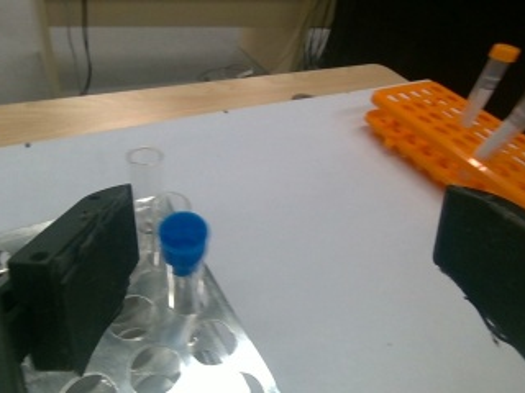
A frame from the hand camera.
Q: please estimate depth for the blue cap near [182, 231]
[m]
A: I'd say 0.115 metres.
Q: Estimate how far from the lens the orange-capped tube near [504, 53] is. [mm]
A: 333 millimetres or so.
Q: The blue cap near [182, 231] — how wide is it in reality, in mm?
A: About 14 millimetres, judging by the image.
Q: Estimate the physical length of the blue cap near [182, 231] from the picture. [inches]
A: 0.8 inches, roughly.
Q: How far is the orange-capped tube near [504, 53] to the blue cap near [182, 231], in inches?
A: approx 14.6 inches
